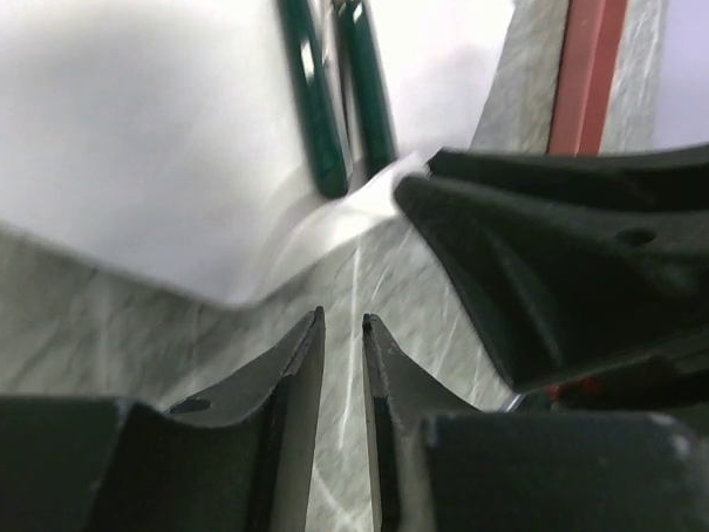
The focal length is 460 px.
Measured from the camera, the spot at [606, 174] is 13.7 cm away.
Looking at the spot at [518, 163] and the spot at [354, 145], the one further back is the spot at [354, 145].
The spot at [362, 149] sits 18.8 cm from the camera.
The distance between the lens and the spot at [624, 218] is 11.5 cm.
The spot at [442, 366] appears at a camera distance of 28.1 cm.
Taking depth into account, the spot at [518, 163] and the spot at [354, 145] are 6.6 cm apart.
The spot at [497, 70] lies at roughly 25.3 cm from the camera.
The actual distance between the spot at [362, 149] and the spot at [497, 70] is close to 11.8 cm.
